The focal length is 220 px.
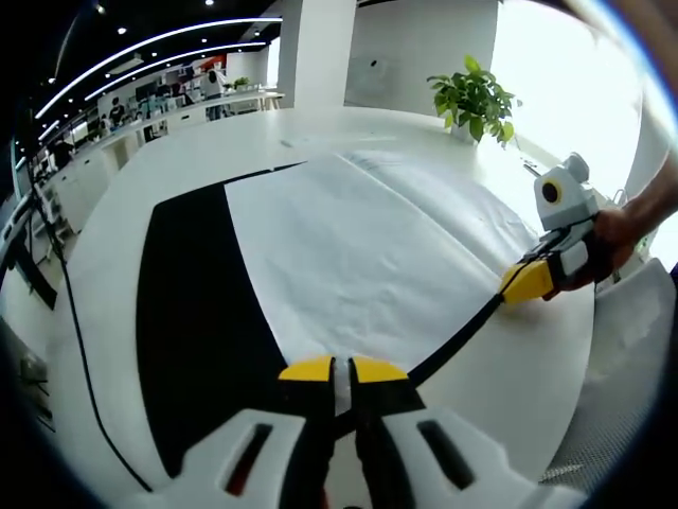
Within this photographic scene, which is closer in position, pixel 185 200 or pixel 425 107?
pixel 185 200

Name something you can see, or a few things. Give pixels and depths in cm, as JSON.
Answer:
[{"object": "green plant", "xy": [474, 102], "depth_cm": 56.8}]

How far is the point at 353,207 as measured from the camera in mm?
237

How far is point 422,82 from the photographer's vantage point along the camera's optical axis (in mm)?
2056

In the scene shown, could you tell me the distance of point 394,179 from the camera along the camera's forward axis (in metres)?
0.285

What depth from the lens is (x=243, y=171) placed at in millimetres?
302

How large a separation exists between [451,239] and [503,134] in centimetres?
87.2

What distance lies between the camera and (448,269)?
17.8 centimetres

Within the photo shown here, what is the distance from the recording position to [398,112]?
1018mm

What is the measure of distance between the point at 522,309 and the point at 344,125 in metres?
0.615

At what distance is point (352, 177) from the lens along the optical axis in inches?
11.10

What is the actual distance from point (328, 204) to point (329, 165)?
0.335ft

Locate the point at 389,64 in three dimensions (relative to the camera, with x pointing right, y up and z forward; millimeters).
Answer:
(654, 2628, 2207)

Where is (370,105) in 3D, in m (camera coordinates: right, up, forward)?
(0.430, 2.266, 2.849)

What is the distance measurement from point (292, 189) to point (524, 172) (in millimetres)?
879

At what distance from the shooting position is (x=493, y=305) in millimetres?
162

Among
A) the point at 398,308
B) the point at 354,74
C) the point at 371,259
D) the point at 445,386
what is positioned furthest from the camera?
the point at 354,74

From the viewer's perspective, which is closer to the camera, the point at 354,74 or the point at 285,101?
the point at 285,101
